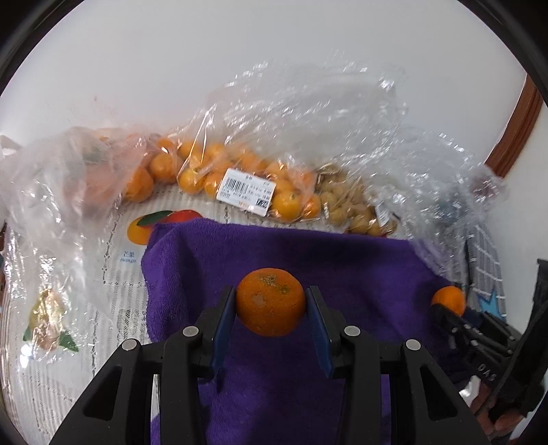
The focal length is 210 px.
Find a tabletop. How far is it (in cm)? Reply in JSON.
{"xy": [126, 285], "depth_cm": 15.3}
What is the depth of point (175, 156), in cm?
21.5
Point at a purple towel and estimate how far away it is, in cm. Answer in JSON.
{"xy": [343, 261], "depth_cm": 20.8}
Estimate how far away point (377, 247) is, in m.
0.209
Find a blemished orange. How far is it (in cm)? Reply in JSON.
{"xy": [271, 301], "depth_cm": 10.4}
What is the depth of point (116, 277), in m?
0.153
